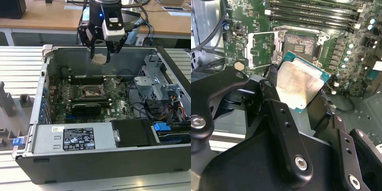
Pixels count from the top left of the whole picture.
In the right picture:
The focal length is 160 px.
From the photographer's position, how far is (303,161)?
6.3cm

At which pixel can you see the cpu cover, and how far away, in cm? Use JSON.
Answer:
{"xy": [260, 49], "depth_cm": 30.1}

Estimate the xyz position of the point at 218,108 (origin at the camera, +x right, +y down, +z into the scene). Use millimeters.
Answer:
(-42, 8, 98)

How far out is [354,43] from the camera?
289 millimetres

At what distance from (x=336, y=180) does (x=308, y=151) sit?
18 mm

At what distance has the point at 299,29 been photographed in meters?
0.277

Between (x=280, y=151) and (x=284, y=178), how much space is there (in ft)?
0.034

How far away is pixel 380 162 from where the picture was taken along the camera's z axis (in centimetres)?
8.9

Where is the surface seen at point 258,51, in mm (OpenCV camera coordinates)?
(-55, -85, 303)

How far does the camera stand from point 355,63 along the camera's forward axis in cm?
31.2

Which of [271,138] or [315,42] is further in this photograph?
[315,42]

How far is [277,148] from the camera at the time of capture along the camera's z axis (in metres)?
0.068

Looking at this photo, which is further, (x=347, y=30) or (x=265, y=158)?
(x=347, y=30)

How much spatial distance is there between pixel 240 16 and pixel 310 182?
0.281 m

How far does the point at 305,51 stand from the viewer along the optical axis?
298 mm

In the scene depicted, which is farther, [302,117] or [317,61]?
[317,61]

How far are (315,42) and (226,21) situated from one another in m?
0.161

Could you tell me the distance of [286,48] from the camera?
0.967ft
